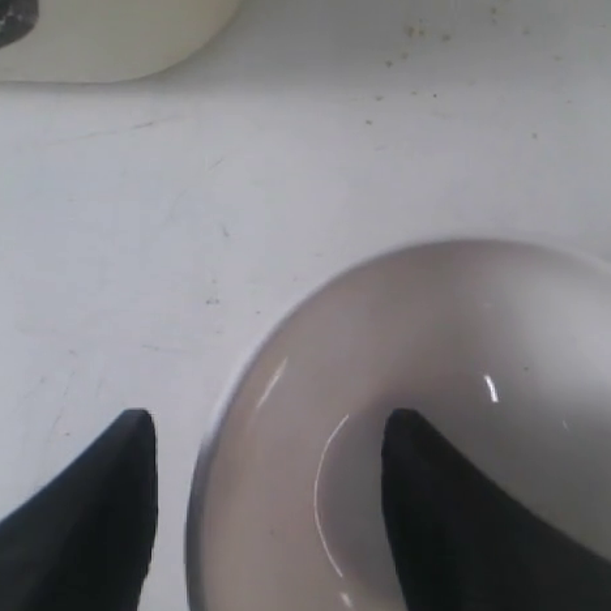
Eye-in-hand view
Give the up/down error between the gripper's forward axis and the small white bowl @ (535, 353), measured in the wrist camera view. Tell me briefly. Moving 4 millimetres up aligns it.
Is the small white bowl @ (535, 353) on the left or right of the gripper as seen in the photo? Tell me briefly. Going by the photo, right.
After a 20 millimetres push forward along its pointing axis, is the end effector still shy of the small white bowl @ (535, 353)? yes
